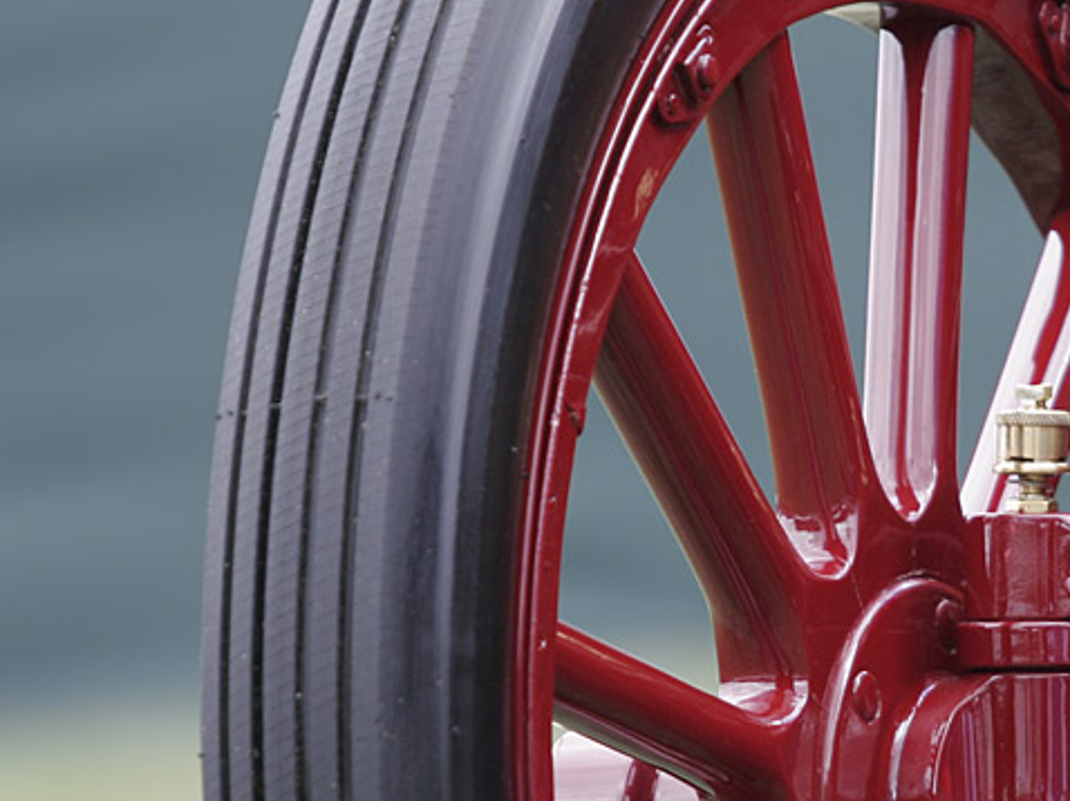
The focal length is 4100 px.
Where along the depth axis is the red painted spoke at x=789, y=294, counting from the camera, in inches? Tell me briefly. From the viewpoint of this photo, the red painted spoke at x=789, y=294 is 65.2 inches away.
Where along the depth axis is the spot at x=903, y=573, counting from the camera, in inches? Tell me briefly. From the viewpoint of this photo, the spot at x=903, y=573 is 65.6 inches away.
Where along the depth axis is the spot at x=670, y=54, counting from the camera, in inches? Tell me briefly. From the viewpoint of this photo, the spot at x=670, y=54 is 60.1 inches away.
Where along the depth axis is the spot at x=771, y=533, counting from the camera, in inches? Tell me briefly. From the viewpoint of this photo, the spot at x=771, y=533 is 62.8 inches away.
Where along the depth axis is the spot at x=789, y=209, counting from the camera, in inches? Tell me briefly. From the viewpoint of this photo, the spot at x=789, y=209 is 65.1 inches away.
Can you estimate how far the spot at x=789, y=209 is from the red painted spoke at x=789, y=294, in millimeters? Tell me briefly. distance from the red painted spoke at x=789, y=294 to the spot at x=789, y=209 is roughly 35 millimeters
